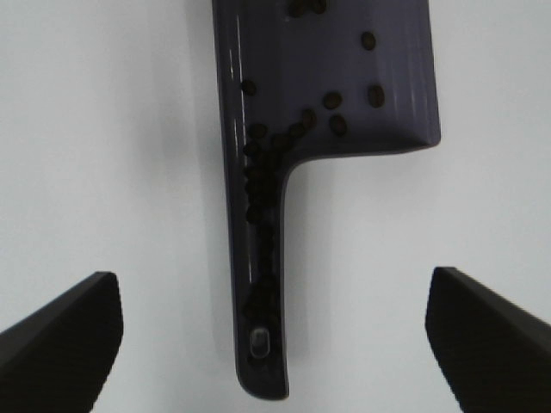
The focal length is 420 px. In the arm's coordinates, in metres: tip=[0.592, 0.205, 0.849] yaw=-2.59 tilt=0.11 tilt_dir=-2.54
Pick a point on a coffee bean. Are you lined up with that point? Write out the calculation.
Coffee bean: at (337, 123)
Where the gripper would land: (247, 172)
Gap right in the image ≈ 0.046 m
Gap up in the image ≈ 0.027 m
Image right, in the arm's axes = (cos(yaw), sin(yaw)) = (cos(-2.59), sin(-2.59)) = (-0.852, -0.524)
Image up, in the arm's axes = (-sin(yaw), cos(yaw)) = (0.524, -0.852)
Move = gap right × image right + gap up × image up = 0.046 × (-0.852, -0.524) + 0.027 × (0.524, -0.852) = (-0.025, -0.047) m
Target = tip + move = (0.592, 0.205) + (-0.025, -0.047) = (0.567, 0.158) m
Length of the move = √((-0.025)² + (-0.047)²) = 0.053 m
Lined up (within 0.02 m)? 0.053 ≥ 0.02, so no
